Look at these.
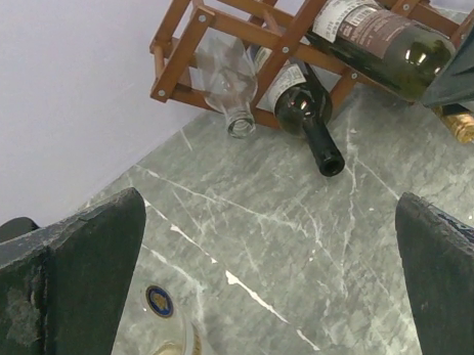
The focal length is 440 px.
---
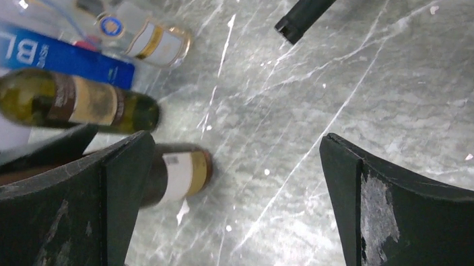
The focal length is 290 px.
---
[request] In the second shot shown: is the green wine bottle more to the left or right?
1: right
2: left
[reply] 2
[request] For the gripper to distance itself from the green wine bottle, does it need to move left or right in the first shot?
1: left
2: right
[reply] 1
